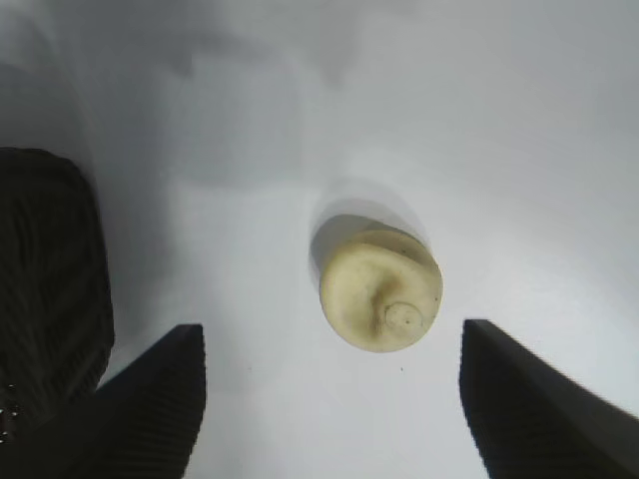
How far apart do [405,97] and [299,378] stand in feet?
0.52

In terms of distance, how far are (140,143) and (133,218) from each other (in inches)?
1.56

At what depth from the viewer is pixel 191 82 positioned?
0.832 feet

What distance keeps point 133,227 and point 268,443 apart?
0.14 metres

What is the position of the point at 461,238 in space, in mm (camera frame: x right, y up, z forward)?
(69, -5, 254)

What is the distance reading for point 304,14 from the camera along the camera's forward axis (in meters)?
0.24

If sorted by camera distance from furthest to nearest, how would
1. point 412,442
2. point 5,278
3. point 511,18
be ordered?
point 412,442, point 511,18, point 5,278

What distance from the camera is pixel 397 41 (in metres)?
0.24

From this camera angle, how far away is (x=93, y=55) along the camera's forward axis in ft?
0.84

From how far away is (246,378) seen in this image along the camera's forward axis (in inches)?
11.22

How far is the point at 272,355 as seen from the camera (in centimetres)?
28.0

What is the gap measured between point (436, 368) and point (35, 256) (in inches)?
7.72

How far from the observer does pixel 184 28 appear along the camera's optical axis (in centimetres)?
24.9

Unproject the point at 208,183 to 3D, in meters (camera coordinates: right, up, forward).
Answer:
(-0.059, 0.023, 0.263)

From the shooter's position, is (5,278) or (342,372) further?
(342,372)

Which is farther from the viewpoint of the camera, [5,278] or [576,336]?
[576,336]

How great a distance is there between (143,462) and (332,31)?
0.21 meters

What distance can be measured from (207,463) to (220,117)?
0.648ft

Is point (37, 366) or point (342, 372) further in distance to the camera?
point (342, 372)

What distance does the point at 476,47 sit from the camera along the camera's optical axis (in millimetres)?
236

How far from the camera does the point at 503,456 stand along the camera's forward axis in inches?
3.88

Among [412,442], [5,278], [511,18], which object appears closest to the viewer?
[5,278]

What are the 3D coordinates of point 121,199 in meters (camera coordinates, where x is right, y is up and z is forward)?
(-0.106, 0.015, 0.269)
